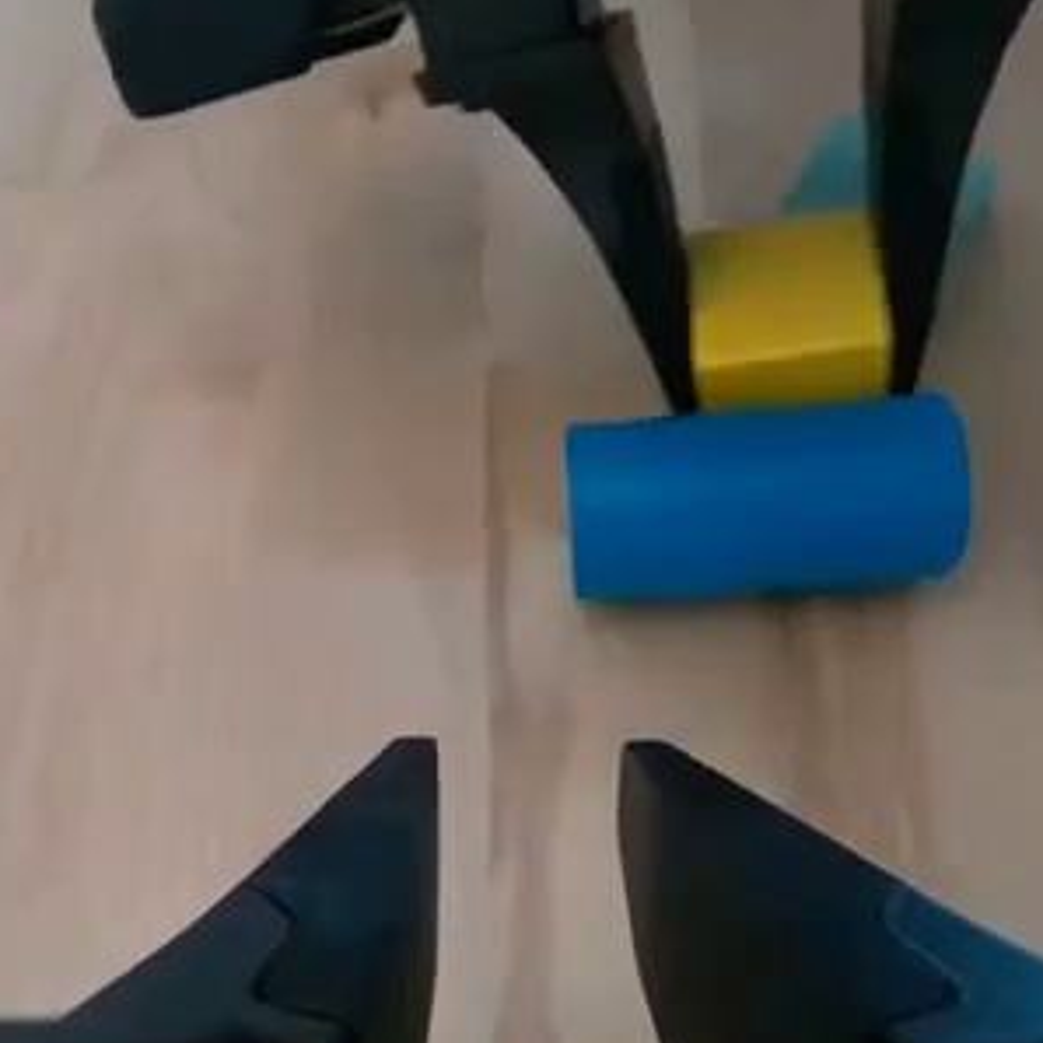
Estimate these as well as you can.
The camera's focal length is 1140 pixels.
Quick check: width of the yellow block? (in cm) Say it as you would aloud. Three centimetres
What's the camera depth reading for the yellow block? (in cm) Say it as you would aloud. Nineteen centimetres
